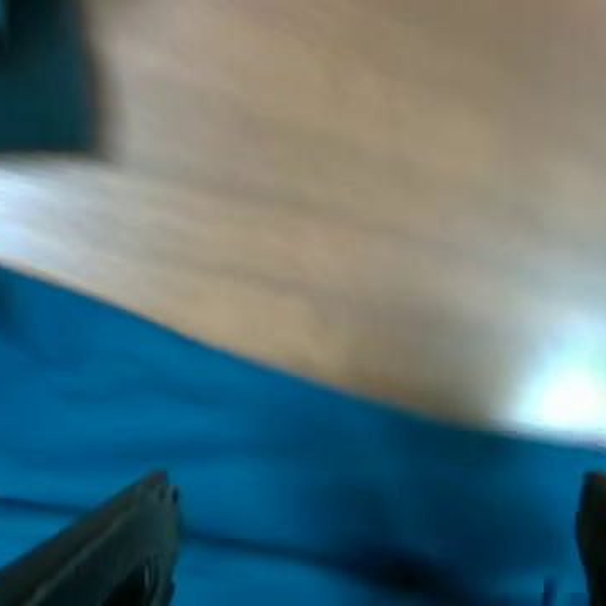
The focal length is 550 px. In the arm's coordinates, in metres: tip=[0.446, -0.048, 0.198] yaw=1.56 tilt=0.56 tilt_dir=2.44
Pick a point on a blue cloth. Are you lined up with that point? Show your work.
Blue cloth: at (24, 396)
Spot straight below the gripper: (234, 355)
Offset right in the image ≈ -0.096 m
Offset up in the image ≈ -0.015 m
Image right, in the arm's axes = (cos(yaw), sin(yaw)) = (cos(1.56), sin(1.56)) = (0.011, 1.000)
Image up, in the arm's axes = (-sin(yaw), cos(yaw)) = (-1.000, 0.011)
Move = offset right * image right + offset up * image up = -0.096 * (0.011, 1.000) + (-0.015) * (-1.000, 0.011) = (0.014, -0.096) m
Target = tip + move = (0.446, -0.048) + (0.014, -0.096) = (0.460, -0.144) m
Distance to move = sqrt(0.014^2 + (-0.096)^2) = 0.097 m
Lined up (within 0.02 m)? 0.097 >= 0.02, so no
